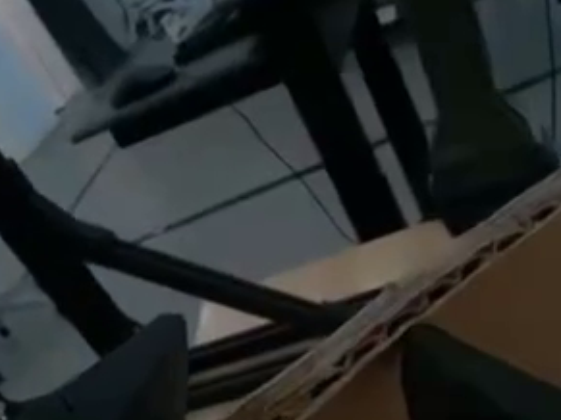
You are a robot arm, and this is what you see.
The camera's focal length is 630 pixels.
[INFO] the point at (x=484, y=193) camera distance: 0.458 m
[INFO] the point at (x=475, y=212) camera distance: 0.473 m
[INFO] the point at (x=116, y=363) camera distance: 0.083 m
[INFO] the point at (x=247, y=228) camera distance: 2.324 m
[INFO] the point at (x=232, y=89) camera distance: 0.896 m
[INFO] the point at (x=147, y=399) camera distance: 0.075 m
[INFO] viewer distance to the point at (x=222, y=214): 2.518 m
